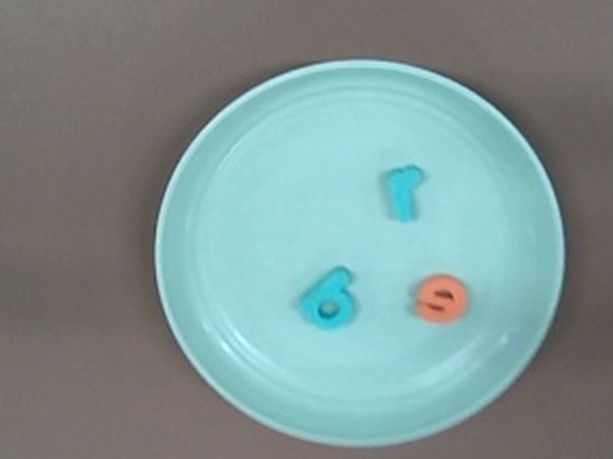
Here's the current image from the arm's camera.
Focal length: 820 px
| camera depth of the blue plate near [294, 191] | 40.4cm |
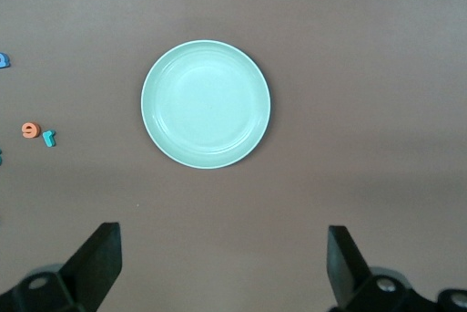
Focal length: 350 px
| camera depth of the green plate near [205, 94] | 55.6cm |
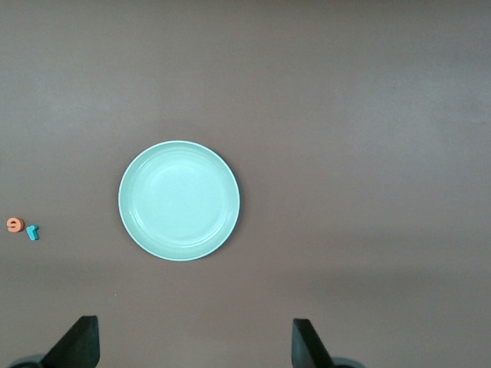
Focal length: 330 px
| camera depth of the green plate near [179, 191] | 55.6cm |
